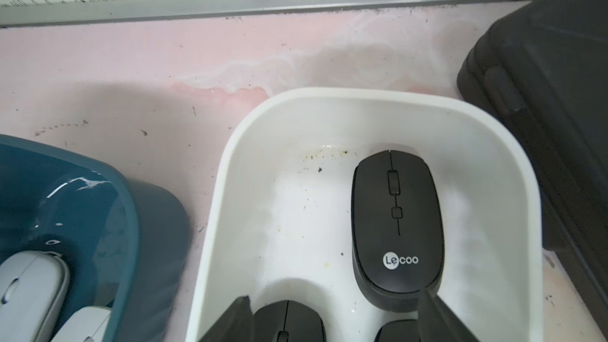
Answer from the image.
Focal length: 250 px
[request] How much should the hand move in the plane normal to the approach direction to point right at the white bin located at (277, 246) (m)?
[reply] 0.042m to the left and 0.048m down.
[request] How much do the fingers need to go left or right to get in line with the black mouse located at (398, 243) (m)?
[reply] 0.039m to the right.
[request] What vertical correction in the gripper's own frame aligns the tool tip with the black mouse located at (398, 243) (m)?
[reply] 0.022m down.
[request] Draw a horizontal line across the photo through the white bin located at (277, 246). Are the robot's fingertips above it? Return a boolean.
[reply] False.
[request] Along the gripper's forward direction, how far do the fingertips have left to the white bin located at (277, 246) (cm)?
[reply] Approx. 8.1cm.
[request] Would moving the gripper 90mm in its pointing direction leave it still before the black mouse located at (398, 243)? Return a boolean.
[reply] False
